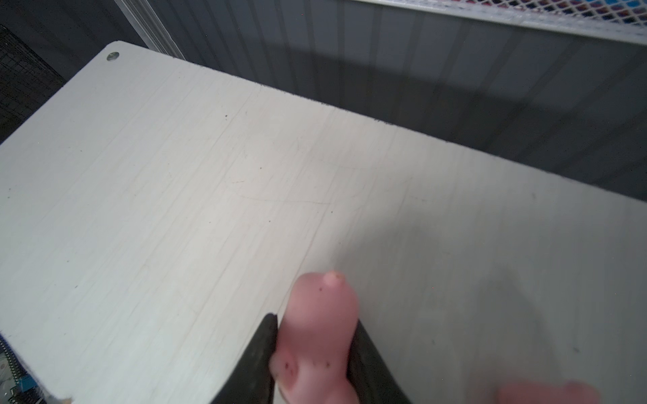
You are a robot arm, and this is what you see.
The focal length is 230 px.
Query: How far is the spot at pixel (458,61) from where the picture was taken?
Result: About 317 millimeters.
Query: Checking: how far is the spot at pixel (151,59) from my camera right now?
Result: I'd say 201 millimeters.
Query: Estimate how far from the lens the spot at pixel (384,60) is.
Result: The camera is 366 millimeters from the spot at pixel (384,60).
